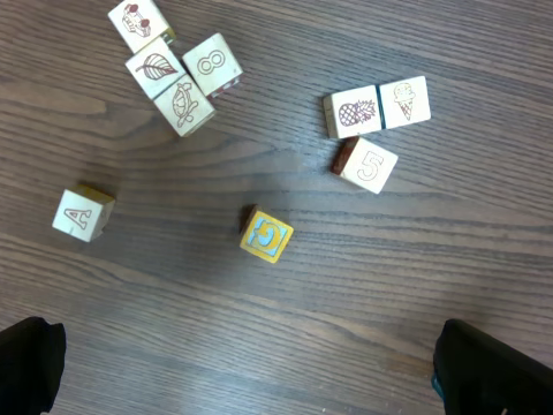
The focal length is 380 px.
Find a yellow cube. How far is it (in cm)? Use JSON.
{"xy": [269, 232], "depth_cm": 26.5}
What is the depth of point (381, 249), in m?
0.296
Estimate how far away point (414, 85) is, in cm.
24.6
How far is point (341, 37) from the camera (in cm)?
27.0
